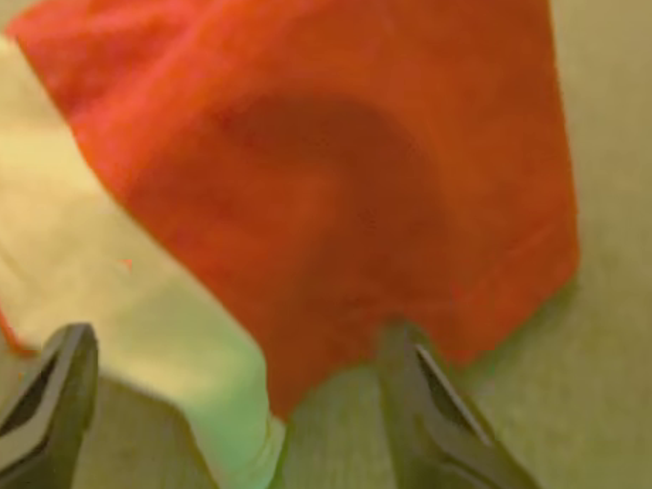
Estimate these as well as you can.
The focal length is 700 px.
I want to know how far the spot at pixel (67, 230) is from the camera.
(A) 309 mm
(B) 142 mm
(B) 142 mm
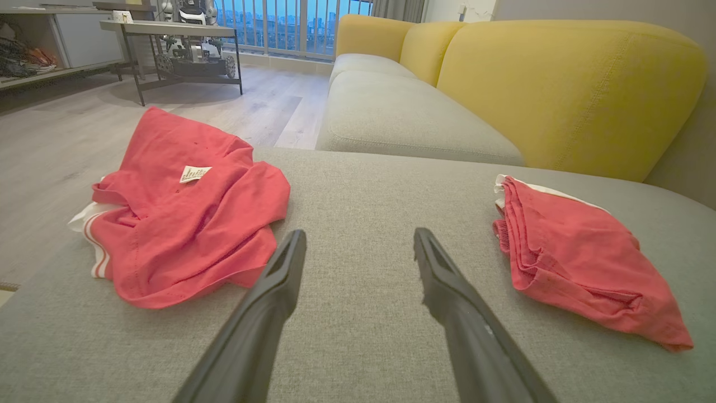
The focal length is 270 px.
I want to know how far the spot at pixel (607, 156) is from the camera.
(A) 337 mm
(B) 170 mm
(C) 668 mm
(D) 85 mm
(C) 668 mm
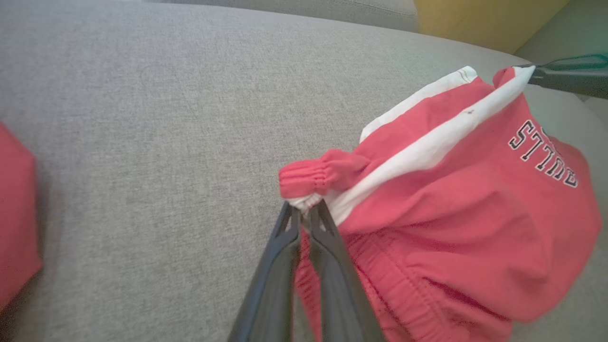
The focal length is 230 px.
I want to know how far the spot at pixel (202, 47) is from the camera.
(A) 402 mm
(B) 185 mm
(B) 185 mm
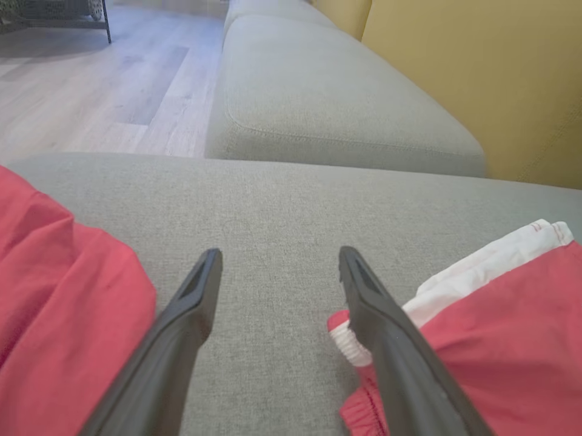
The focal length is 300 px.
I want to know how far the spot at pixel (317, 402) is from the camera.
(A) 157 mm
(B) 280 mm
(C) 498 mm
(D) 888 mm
(A) 157 mm
